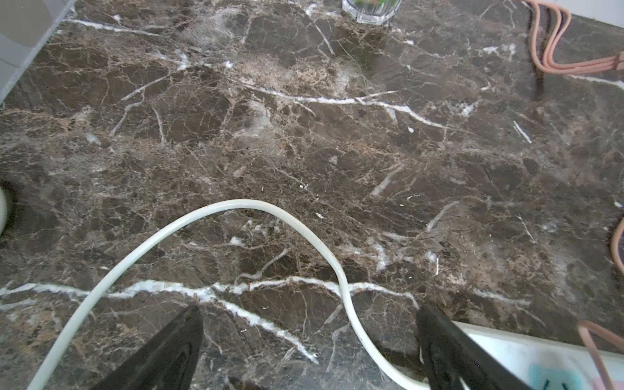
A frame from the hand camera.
The camera is separated from pixel (328, 81) by 22.0 cm.
The depth of pixel (178, 89) is 20.4 cm.
The distance between the lens and pixel (295, 296) is 16.3 cm.
In camera coordinates, pixel (82, 201) has a depth of 17.0 cm.
Looking through the camera, pixel (351, 70) is about 22.6 cm away.
A straight line from pixel (178, 89) to pixel (82, 201) would be 11.7 cm long.
